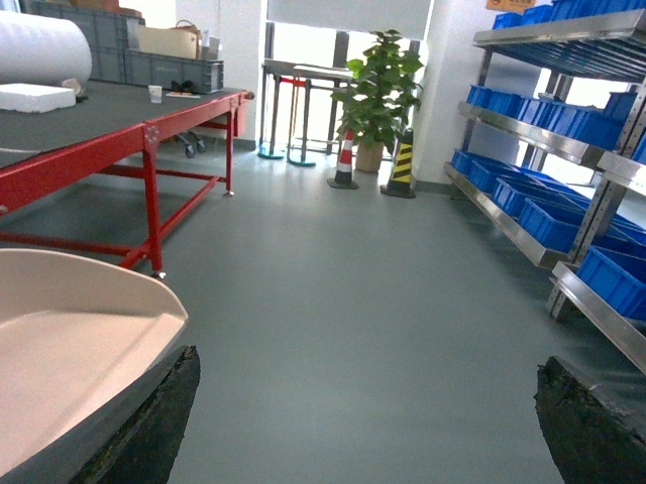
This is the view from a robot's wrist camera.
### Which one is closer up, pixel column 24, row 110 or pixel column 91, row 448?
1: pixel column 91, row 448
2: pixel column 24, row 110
1

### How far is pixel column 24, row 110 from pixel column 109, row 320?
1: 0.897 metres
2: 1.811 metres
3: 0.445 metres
2

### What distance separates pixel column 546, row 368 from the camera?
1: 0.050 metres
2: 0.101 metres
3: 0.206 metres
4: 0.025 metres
2

